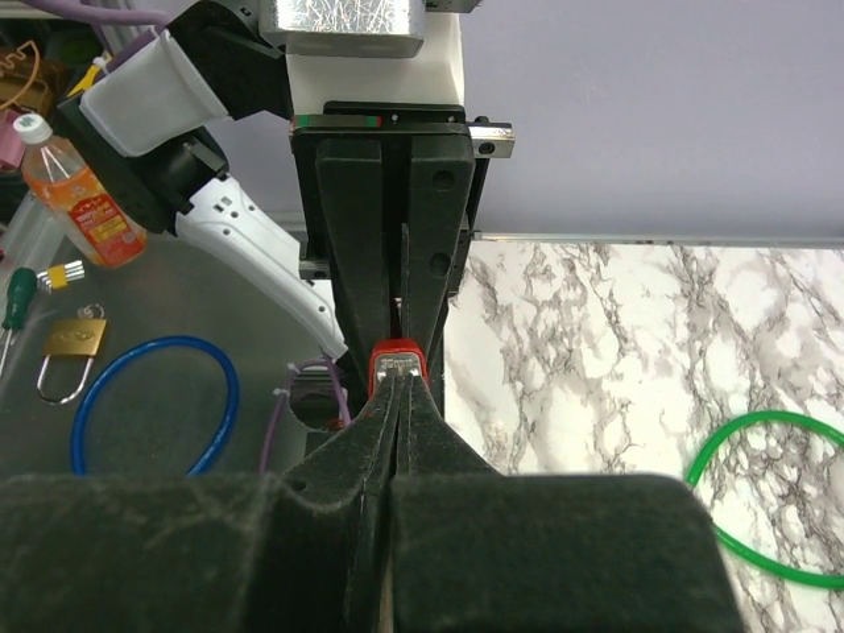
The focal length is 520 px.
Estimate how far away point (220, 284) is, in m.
0.690
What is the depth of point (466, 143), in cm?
17.1
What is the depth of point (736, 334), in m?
0.667
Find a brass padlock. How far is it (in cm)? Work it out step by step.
Pixel: (77, 336)
Edge pixels: (50, 403), (82, 319)
Apparent size = √((82 − 50)² + (403 − 319)²) = 90 px
Real size ≈ 10.7 cm
Depth = focal length × real size ÷ apparent size = 520 × 10.7 ÷ 90 = 61.8 cm
